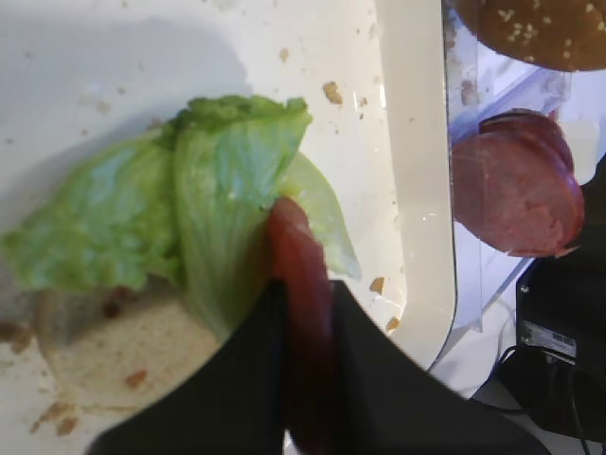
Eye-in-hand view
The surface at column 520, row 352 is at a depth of five hundred twelve millimetres.
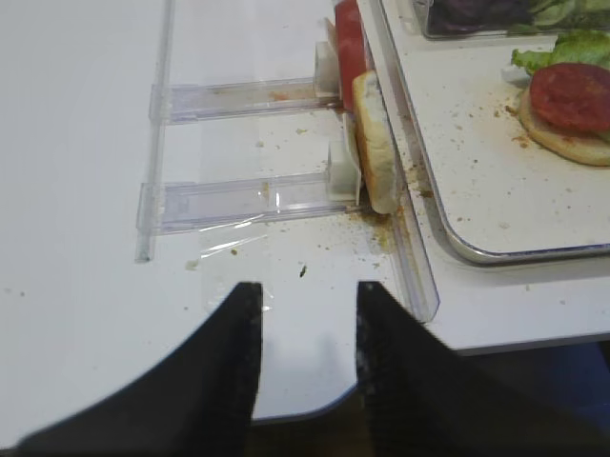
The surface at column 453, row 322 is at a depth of two hundred eighty millimetres.
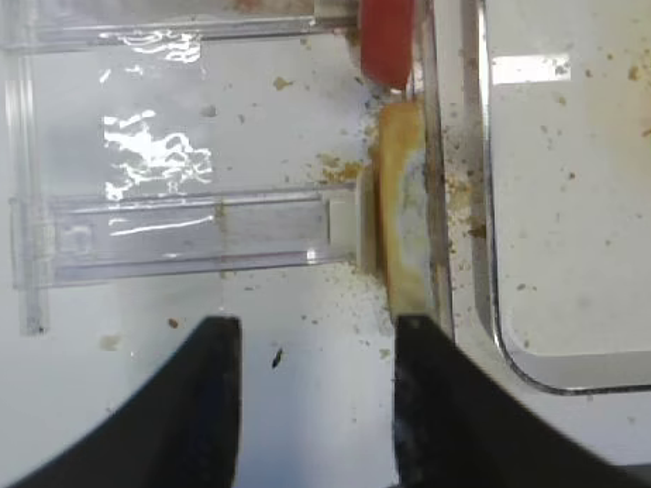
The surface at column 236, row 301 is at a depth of three hundred two millimetres.
